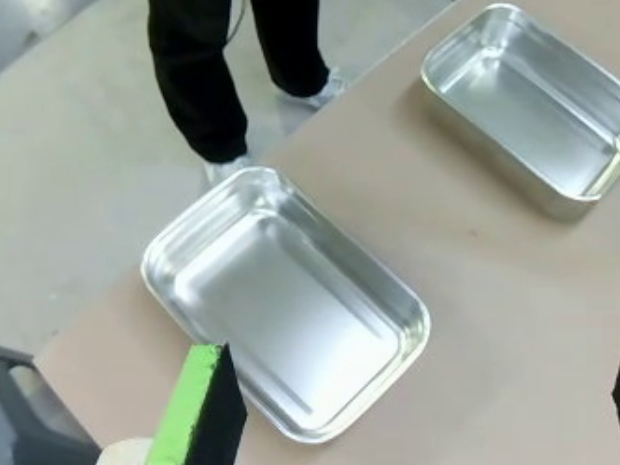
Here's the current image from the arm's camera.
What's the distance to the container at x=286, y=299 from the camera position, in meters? Close to 0.509 meters.
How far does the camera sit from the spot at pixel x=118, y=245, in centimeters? Roughly 153.3 centimeters.
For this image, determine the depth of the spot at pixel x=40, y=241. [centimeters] The depth is 154.0 centimeters.
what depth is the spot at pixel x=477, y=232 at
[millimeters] Looks like 531 millimeters.
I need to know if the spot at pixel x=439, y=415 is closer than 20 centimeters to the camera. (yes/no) No
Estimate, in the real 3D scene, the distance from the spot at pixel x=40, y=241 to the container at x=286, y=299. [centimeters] About 120.8 centimeters, straight-line.
